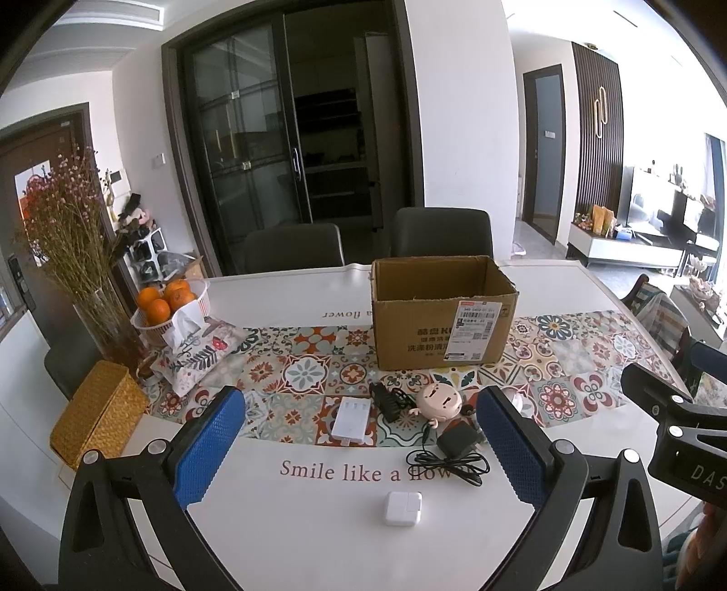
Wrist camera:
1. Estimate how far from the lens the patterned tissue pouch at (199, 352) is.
Estimated at 20.1 in.
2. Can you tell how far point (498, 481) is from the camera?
It's about 11.9 in away.
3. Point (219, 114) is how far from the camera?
About 52.1 in from the camera.
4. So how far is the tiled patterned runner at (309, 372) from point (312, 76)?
~123.2 in
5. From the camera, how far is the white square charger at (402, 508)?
10.8 in or so.
